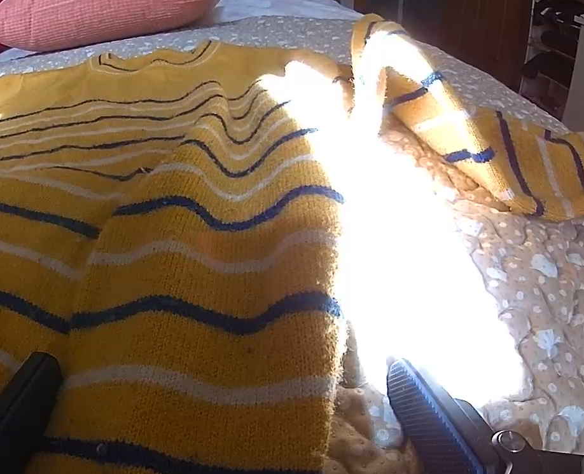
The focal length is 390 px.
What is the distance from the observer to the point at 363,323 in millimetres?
129

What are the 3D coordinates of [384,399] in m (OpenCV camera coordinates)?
(0.029, 0.048, 0.107)

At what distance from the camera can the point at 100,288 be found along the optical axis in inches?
4.50

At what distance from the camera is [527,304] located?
13.7 centimetres

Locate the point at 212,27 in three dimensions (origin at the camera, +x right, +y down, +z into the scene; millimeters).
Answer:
(-112, -328, 537)

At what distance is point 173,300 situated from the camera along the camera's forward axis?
0.347 feet

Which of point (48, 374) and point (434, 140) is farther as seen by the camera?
point (434, 140)

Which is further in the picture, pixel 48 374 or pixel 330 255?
pixel 330 255

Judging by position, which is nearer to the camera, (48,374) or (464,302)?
(48,374)

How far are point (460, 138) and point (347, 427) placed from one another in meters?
0.15

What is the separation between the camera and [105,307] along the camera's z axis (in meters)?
0.11

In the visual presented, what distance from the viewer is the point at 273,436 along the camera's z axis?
79 mm

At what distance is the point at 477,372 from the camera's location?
11.4 cm

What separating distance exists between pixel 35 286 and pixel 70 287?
0.045 feet

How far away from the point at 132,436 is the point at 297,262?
0.07 metres

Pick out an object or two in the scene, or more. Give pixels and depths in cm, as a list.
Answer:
- pink cushion (107, 0): 43.0 cm

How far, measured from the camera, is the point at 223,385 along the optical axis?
0.09 meters
